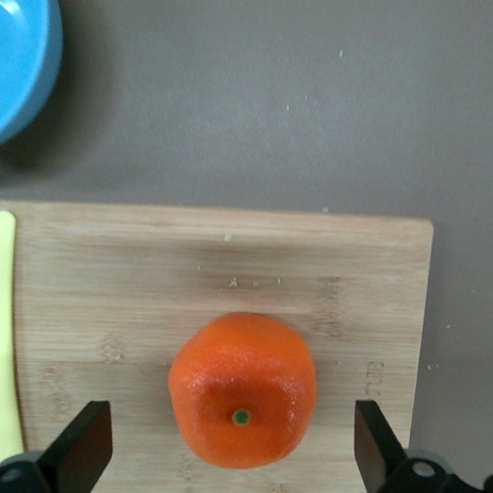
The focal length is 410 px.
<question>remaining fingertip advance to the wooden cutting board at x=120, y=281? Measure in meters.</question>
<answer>0.068 m ahead.</answer>
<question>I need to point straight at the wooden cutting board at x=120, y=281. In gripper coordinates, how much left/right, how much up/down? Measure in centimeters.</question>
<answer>It's 6.7 cm left and 4.1 cm up in the gripper's frame.</answer>
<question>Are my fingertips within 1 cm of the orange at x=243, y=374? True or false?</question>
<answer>False</answer>
